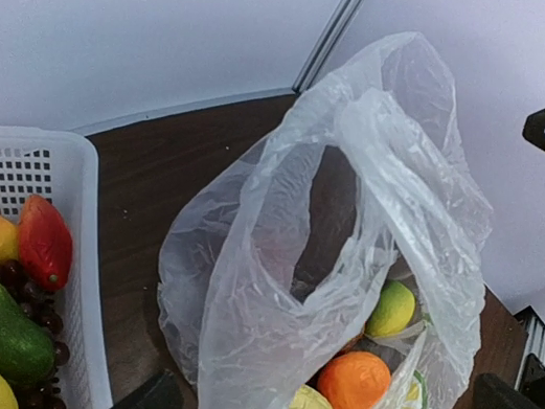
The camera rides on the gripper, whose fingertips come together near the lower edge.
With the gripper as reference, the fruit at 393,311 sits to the right.
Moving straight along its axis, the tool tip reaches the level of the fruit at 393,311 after 24.7 centimetres.
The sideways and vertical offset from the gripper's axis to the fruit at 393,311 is 7.8 centimetres to the right and 17.5 centimetres down.
